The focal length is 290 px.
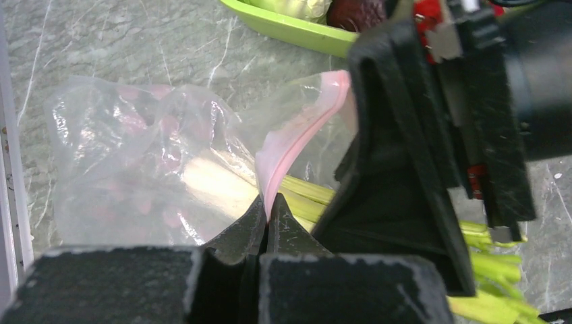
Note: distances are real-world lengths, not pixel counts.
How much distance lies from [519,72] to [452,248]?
0.063 m

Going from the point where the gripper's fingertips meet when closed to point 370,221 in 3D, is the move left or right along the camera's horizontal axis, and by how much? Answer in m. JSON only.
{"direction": "right", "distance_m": 0.043}

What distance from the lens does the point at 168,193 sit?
0.321 meters

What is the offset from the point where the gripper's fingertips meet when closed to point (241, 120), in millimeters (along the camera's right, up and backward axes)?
(-43, 66, -181)

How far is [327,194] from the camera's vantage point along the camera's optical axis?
24.7cm

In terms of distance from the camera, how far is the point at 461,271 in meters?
0.109

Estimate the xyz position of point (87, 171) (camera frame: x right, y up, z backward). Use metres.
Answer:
(-0.225, -0.008, -0.329)

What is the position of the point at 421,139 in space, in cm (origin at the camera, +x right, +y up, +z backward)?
(4.6, 0.8, -9.7)

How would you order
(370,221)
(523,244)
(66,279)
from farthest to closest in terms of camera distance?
1. (523,244)
2. (370,221)
3. (66,279)

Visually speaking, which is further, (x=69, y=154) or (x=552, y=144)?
(x=69, y=154)

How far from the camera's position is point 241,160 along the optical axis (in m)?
0.315

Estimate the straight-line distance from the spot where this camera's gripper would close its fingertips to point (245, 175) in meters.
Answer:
0.162

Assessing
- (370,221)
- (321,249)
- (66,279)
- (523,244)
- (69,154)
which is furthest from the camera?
(69,154)

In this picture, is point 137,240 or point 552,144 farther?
point 137,240

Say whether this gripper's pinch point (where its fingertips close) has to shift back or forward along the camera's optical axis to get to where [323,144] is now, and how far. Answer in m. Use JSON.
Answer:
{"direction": "forward", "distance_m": 0.178}

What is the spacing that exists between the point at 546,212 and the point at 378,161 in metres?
0.326

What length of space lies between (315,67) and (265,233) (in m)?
0.280

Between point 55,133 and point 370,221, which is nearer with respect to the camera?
point 370,221

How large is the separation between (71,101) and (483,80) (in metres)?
0.403

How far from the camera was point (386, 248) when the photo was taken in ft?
0.419

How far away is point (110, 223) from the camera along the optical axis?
1.056ft

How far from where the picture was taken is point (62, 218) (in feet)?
1.062

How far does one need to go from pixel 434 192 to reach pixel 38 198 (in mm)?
407

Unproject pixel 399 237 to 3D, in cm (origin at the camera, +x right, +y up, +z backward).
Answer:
(4.7, -3.0, -12.0)

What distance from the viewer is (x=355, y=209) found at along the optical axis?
125 mm

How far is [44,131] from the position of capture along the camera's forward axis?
33.9 cm

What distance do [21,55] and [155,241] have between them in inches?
11.14
